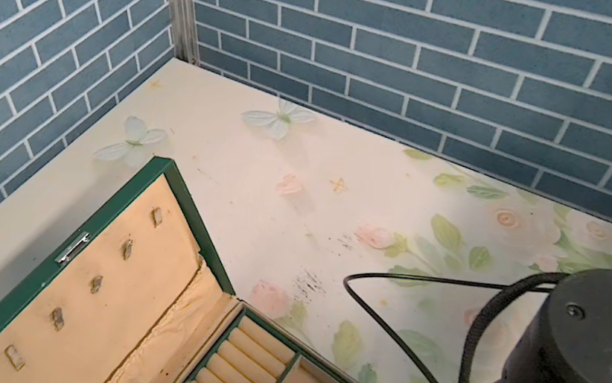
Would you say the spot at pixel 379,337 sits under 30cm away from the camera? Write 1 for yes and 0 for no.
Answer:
0
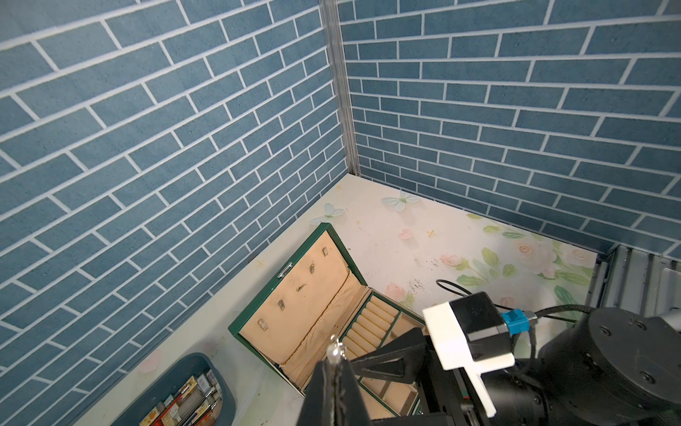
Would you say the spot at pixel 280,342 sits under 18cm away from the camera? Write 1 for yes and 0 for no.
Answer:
0
